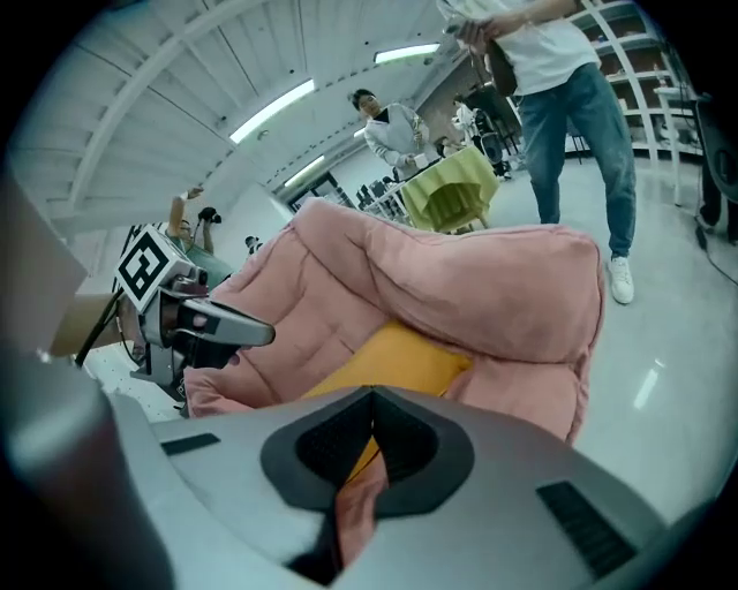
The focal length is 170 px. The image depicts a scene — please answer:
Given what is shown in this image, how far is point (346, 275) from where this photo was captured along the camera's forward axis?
0.449m

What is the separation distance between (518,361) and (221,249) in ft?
15.556

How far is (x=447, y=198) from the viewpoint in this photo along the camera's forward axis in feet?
4.140

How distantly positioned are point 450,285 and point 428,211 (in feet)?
3.545

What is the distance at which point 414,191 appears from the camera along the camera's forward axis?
0.979 meters

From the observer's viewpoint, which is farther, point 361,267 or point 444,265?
point 361,267

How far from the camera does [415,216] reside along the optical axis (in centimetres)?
110.1

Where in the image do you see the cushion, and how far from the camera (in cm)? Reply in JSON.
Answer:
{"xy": [398, 357], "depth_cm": 27.6}

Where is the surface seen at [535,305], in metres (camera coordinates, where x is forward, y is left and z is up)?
(0.142, -0.167, -0.008)

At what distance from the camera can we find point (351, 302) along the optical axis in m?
0.460

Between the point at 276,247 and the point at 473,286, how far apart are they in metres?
0.519

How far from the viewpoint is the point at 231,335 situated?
0.151 meters

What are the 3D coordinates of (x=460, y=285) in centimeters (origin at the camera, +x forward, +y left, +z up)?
(20.9, -11.1, 1.7)

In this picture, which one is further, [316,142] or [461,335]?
[316,142]

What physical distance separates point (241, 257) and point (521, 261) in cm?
447.4

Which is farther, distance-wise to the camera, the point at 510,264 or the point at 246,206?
the point at 246,206

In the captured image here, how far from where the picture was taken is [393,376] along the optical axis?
0.252 m

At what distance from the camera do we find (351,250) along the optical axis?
1.384ft
